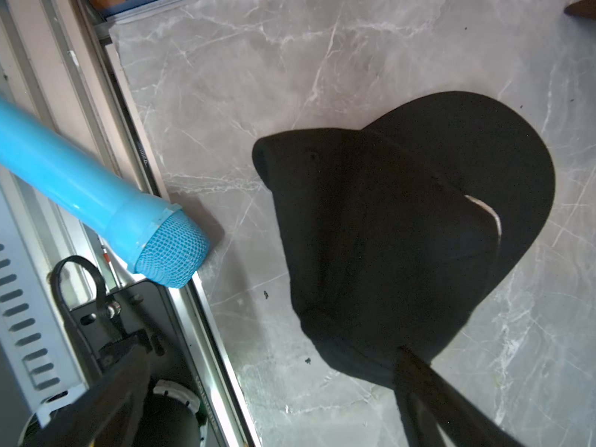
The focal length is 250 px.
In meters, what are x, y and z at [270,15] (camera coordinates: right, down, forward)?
(-0.022, -0.150, 0.188)

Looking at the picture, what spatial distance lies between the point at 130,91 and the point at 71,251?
0.117m

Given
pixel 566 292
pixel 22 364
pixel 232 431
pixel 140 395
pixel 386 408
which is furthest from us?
pixel 566 292

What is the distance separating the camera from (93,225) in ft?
0.454

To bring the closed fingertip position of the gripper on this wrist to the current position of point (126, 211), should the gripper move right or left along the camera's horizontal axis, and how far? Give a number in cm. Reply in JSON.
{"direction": "left", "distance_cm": 9.1}

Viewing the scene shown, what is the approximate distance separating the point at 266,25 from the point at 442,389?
0.226m

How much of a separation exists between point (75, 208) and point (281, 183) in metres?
0.130

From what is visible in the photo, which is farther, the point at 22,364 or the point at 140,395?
the point at 22,364

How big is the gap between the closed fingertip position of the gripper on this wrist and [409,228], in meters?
0.075

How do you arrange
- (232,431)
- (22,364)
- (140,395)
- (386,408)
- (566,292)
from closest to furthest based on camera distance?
(140,395)
(22,364)
(232,431)
(386,408)
(566,292)

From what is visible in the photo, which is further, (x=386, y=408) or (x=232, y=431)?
(x=386, y=408)

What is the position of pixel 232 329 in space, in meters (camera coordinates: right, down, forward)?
(-0.052, 0.077, 0.192)

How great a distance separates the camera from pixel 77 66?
163mm

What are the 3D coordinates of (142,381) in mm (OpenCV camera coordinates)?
(-56, 53, 85)

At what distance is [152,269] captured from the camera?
14.1cm

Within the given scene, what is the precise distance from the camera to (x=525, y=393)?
0.244m

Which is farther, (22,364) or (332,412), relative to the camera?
(332,412)

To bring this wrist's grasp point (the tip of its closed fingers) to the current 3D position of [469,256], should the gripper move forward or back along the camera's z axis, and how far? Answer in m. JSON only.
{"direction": "forward", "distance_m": 0.027}

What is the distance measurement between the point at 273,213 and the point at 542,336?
10.19 inches

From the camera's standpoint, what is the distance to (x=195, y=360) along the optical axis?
187mm

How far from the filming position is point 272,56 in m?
0.189

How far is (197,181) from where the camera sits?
182 millimetres

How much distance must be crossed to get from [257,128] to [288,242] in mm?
118

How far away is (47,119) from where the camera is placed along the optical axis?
16.2 centimetres

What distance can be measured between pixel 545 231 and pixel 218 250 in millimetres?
281

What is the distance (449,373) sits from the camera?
22.9 cm

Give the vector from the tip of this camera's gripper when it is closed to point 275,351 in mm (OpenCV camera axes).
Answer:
(-10, 46, 104)
